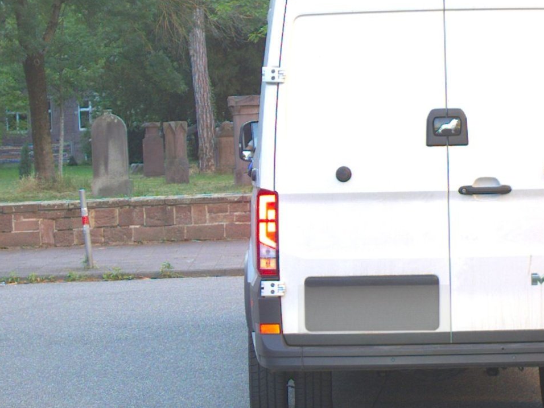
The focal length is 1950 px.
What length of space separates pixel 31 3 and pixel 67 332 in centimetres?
2643

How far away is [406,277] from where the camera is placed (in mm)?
9372

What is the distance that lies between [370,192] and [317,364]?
86 cm

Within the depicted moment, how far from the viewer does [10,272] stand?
23122mm

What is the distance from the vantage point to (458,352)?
9.39 meters

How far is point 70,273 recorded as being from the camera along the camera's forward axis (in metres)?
23.0

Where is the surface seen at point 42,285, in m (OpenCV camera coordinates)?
(-2.62, 0.93, 22.36)

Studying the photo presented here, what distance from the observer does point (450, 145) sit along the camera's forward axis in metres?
9.35

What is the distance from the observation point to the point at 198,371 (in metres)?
13.1

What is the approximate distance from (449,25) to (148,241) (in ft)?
55.0

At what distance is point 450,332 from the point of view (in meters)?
9.43

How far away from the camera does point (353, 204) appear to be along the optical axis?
30.8ft

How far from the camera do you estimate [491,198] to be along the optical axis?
30.7ft

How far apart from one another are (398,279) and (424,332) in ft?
0.95

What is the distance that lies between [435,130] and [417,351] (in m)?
1.06

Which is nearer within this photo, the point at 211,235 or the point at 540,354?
the point at 540,354

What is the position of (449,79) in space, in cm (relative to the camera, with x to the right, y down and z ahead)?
(86, -60, 943)

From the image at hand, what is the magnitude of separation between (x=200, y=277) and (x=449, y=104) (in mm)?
13306

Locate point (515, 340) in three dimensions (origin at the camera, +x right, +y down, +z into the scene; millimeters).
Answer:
(1170, 650, 9377)
